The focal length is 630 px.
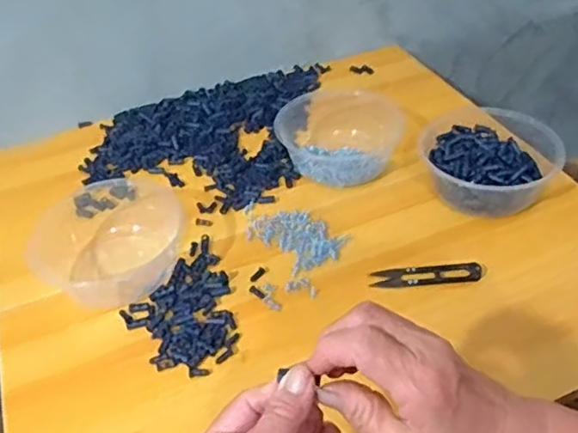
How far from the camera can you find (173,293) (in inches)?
22.61

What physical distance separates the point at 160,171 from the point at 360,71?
311mm

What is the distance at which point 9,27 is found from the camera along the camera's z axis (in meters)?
0.723

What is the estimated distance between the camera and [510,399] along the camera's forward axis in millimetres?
312

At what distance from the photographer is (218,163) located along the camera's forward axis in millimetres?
712

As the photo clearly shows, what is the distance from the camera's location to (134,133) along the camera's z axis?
0.766 m

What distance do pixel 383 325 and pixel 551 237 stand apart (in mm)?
337

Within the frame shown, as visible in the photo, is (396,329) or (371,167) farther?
(371,167)

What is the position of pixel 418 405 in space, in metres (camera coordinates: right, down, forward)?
(0.060, 0.087, 0.288)

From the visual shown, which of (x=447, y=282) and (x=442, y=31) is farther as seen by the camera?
(x=442, y=31)

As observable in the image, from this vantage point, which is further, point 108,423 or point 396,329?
point 108,423

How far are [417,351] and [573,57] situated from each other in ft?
2.866

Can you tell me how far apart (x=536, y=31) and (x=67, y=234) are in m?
0.735

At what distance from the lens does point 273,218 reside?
2.104ft

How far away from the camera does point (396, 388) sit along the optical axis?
0.958 feet

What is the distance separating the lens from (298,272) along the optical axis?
0.583 meters

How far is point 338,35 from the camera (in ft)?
2.791

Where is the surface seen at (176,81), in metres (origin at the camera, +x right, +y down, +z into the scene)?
(-0.145, -0.175, 0.816)

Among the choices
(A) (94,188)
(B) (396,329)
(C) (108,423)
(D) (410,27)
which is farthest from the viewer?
(D) (410,27)

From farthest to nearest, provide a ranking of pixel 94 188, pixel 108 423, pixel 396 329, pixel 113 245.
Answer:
pixel 94 188
pixel 113 245
pixel 108 423
pixel 396 329

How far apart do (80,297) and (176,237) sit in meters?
0.109

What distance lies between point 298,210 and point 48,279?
0.800ft

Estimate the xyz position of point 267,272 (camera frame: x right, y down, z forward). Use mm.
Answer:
(-20, 53, 589)
